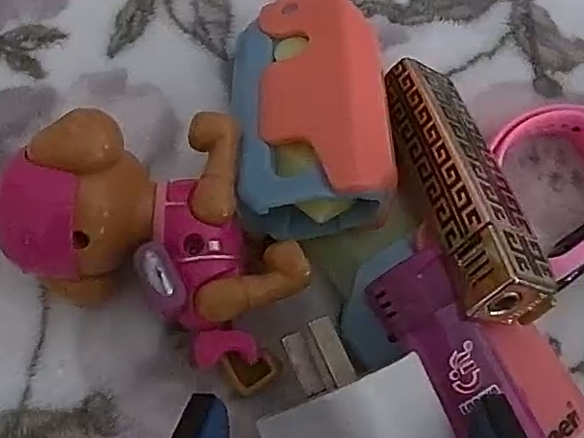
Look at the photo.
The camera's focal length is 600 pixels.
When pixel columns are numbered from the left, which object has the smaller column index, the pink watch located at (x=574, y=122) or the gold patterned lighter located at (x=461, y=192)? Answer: The gold patterned lighter.
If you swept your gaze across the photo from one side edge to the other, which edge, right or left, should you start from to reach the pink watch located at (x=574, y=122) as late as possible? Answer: Left.
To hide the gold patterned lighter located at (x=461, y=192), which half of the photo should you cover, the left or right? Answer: Right.
